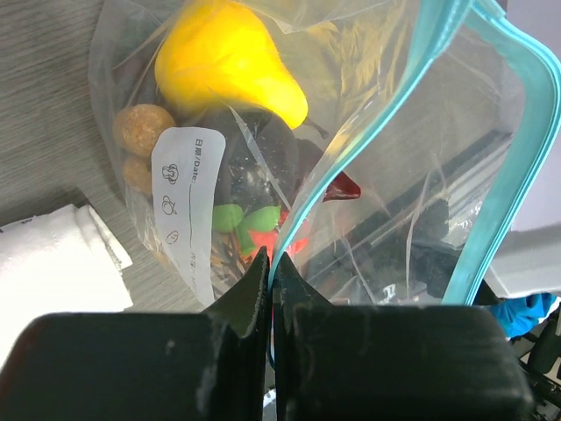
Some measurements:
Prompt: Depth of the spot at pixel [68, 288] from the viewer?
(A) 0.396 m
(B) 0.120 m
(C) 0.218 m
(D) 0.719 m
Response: (C)

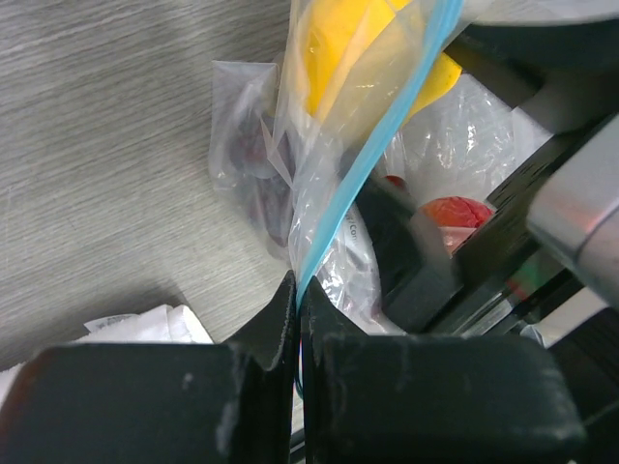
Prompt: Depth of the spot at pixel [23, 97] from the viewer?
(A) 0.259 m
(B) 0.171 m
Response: (B)

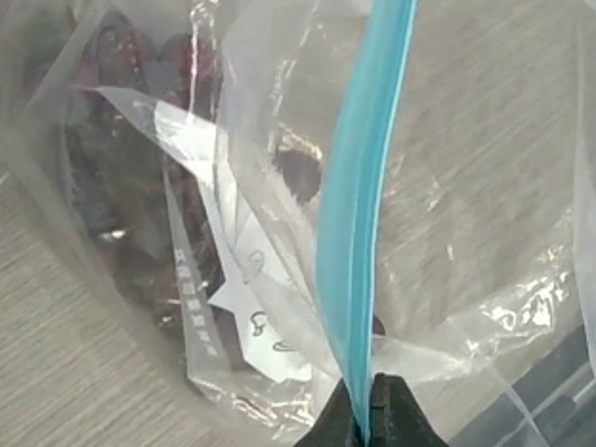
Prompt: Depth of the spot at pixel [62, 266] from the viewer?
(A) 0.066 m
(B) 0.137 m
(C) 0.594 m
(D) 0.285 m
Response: (D)

